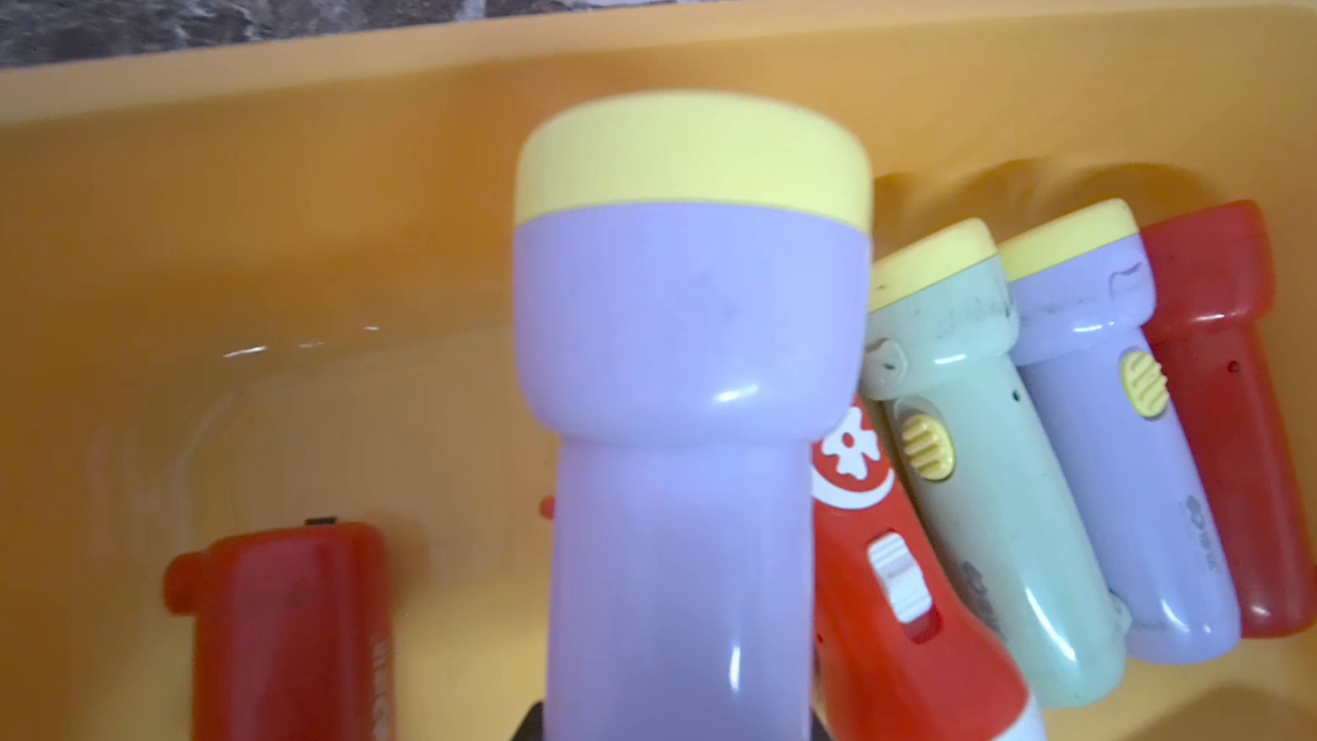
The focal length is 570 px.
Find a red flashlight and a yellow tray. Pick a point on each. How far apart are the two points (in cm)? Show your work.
Red flashlight: at (1210, 248), depth ≈ 15.9 cm
Yellow tray: at (196, 251), depth ≈ 11.2 cm
Gap in the image plane ≈ 24.4 cm
Depth gap = 15.9 - 11.2 = 4.7 cm
Total distance = √(gap in the image plane² + depth gap²) = √(24.4² + 4.7²) = 24.8 cm
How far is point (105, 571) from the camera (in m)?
0.13
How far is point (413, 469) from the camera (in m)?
0.15
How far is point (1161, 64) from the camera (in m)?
0.14
